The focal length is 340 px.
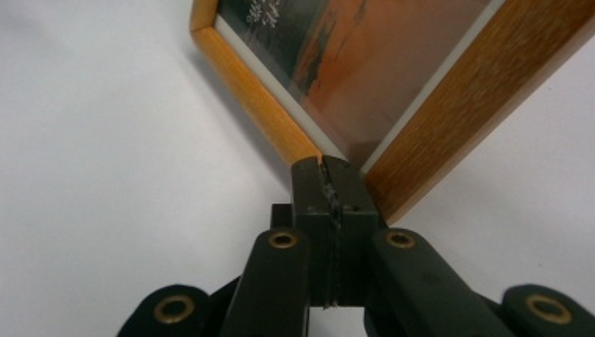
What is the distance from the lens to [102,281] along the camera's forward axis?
0.360 ft

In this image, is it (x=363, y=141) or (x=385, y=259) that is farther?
(x=363, y=141)

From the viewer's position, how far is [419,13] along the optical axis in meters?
0.081

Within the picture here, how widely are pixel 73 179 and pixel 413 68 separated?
0.125 metres

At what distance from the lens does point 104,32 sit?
0.166 m

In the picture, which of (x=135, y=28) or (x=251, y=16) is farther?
(x=135, y=28)

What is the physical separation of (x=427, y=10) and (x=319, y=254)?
6.2 centimetres

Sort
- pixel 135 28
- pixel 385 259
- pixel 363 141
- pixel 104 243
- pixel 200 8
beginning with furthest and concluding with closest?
pixel 135 28 → pixel 200 8 → pixel 104 243 → pixel 363 141 → pixel 385 259

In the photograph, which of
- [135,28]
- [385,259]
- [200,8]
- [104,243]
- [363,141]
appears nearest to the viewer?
[385,259]

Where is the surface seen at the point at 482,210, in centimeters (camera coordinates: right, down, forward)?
(6.8, 1.5, 12.5)

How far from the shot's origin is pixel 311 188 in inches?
3.24

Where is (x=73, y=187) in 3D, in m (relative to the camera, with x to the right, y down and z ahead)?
(-0.084, 0.007, 0.125)

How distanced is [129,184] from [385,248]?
101 millimetres

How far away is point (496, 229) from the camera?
12.2 centimetres

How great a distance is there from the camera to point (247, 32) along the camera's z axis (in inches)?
5.13

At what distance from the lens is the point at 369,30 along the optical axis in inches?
3.41

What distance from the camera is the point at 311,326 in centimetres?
10.5

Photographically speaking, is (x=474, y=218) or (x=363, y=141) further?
(x=474, y=218)

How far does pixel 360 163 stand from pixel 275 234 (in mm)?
33

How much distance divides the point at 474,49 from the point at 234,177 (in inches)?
3.57

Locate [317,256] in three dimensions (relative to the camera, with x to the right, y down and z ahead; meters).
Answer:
(0.004, 0.019, 0.074)

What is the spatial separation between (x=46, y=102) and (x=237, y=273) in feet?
0.374

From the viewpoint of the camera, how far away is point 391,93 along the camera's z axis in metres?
0.080
